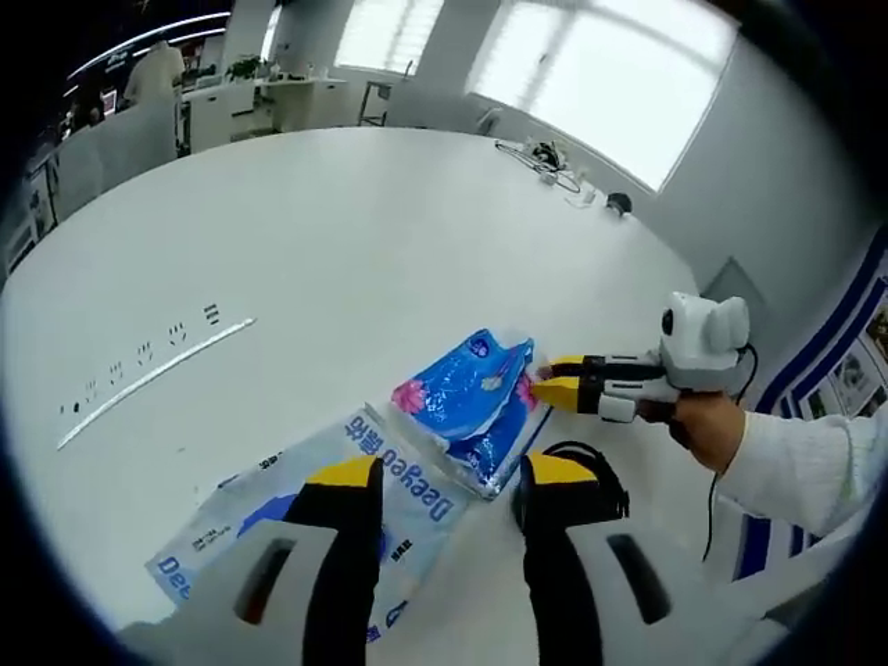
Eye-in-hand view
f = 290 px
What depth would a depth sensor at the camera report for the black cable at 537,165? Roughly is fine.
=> 1.04 m
